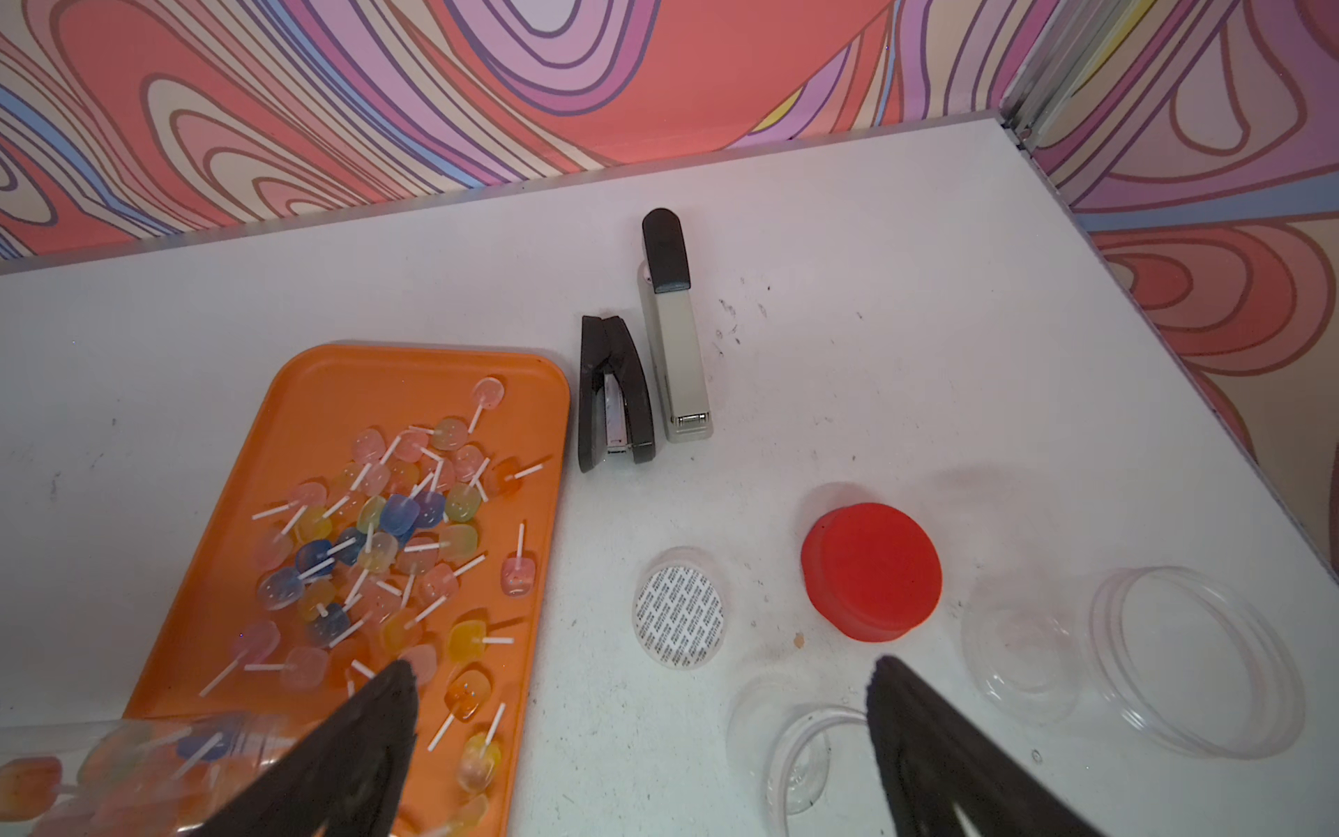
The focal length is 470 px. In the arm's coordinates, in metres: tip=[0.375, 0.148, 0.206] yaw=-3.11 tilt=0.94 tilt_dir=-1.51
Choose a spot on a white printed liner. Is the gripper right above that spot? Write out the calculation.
White printed liner: at (678, 605)
Where the gripper would land: (660, 682)
Error right in the image: about 0.010 m
Error up in the image: about 0.039 m
Image right, in the arm's axes = (cos(yaw), sin(yaw)) = (cos(-3.11), sin(-3.11)) = (-1.000, -0.032)
Image up, in the arm's axes = (-sin(yaw), cos(yaw)) = (0.032, -1.000)
Move = error right * image right + error up * image up = 0.010 * (-1.000, -0.032) + 0.039 * (0.032, -1.000) = (-0.009, -0.039) m
New position = tip + move = (0.375, 0.148) + (-0.009, -0.039) = (0.366, 0.109) m
Distance to move = sqrt((-0.009)^2 + (-0.039)^2) = 0.040 m
Lined up (within 0.02 m)? 0.040 >= 0.02, so no
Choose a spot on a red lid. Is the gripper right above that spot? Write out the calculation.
Red lid: at (872, 573)
Where the gripper would land: (660, 682)
Error right in the image: about 0.117 m
Error up in the image: about 0.050 m
Image right, in the arm's axes = (cos(yaw), sin(yaw)) = (cos(-3.11), sin(-3.11)) = (-1.000, -0.032)
Image up, in the arm's axes = (-sin(yaw), cos(yaw)) = (0.032, -1.000)
Move = error right * image right + error up * image up = 0.117 * (-1.000, -0.032) + 0.050 * (0.032, -1.000) = (-0.115, -0.054) m
New position = tip + move = (0.375, 0.148) + (-0.115, -0.054) = (0.260, 0.094) m
Distance to move = sqrt((-0.115)^2 + (-0.054)^2) = 0.127 m
Lined up (within 0.02 m)? 0.127 >= 0.02, so no
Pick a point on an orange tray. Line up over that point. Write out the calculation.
Orange tray: at (326, 390)
Where the gripper would land: (660, 682)
Error right in the image: about -0.248 m
Error up in the image: about 0.177 m
Image right, in the arm's axes = (cos(yaw), sin(yaw)) = (cos(-3.11), sin(-3.11)) = (-1.000, -0.032)
Image up, in the arm's axes = (-sin(yaw), cos(yaw)) = (0.032, -1.000)
Move = error right * image right + error up * image up = -0.248 * (-1.000, -0.032) + 0.177 * (0.032, -1.000) = (0.254, -0.169) m
New position = tip + move = (0.375, 0.148) + (0.254, -0.169) = (0.629, -0.021) m
Distance to move = sqrt(0.254^2 + (-0.169)^2) = 0.305 m
Lined up before the move (within 0.02 m)? 0.305 >= 0.02, so no
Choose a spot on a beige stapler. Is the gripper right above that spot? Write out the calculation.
Beige stapler: at (675, 341)
Where the gripper would land: (660, 682)
Error right in the image: about 0.011 m
Error up in the image: about 0.186 m
Image right, in the arm's axes = (cos(yaw), sin(yaw)) = (cos(-3.11), sin(-3.11)) = (-1.000, -0.032)
Image up, in the arm's axes = (-sin(yaw), cos(yaw)) = (0.032, -1.000)
Move = error right * image right + error up * image up = 0.011 * (-1.000, -0.032) + 0.186 * (0.032, -1.000) = (-0.005, -0.186) m
New position = tip + move = (0.375, 0.148) + (-0.005, -0.186) = (0.370, -0.038) m
Distance to move = sqrt((-0.005)^2 + (-0.186)^2) = 0.186 m
Lined up (within 0.02 m)? 0.186 >= 0.02, so no
